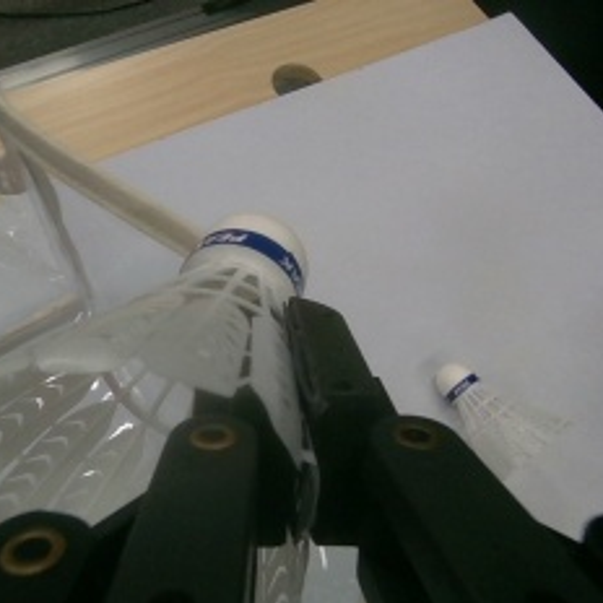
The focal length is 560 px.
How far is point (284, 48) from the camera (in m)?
0.523
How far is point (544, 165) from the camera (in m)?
0.493
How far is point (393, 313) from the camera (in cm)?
40.9
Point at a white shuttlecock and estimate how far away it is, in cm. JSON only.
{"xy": [513, 430], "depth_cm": 34.0}
